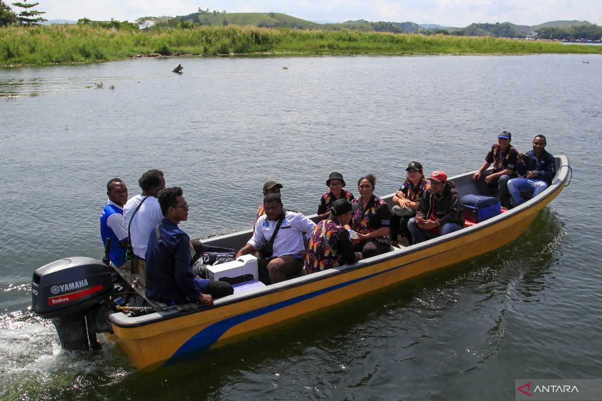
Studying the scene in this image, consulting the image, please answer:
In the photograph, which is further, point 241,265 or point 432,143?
point 432,143

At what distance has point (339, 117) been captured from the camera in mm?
20562

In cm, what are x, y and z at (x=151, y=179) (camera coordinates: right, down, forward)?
(-171, -24, 564)

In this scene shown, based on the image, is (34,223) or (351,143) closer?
(34,223)

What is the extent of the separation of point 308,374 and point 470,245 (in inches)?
148

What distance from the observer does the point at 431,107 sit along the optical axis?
22.8m

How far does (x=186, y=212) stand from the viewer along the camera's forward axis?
197 inches

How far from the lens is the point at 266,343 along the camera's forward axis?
627cm

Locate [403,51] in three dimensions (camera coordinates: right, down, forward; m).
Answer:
(12.20, -17.75, 58.81)

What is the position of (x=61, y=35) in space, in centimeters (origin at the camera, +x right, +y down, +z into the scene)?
(-2213, -1527, 4569)

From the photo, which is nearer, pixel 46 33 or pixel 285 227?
pixel 285 227

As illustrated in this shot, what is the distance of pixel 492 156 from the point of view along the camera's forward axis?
990cm

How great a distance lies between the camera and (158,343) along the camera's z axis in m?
5.39

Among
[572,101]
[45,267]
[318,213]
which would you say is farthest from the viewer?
[572,101]

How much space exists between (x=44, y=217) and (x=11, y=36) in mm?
40426

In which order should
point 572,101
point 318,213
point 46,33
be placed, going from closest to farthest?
1. point 318,213
2. point 572,101
3. point 46,33

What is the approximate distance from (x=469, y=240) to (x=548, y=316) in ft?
5.09

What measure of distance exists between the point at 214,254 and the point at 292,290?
4.08 feet

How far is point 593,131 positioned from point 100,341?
17874 mm

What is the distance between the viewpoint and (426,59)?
49.8 m

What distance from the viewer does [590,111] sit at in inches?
840

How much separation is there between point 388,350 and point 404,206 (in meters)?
2.57

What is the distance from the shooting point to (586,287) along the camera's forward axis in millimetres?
7746
